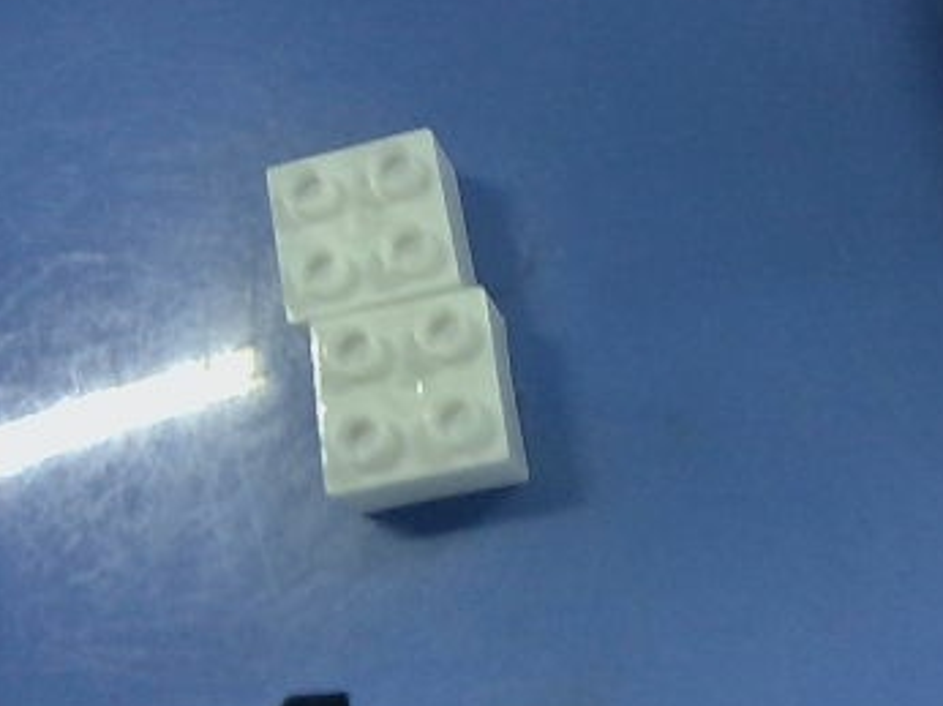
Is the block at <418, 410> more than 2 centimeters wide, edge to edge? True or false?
True
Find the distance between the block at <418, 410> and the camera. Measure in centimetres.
~22 centimeters
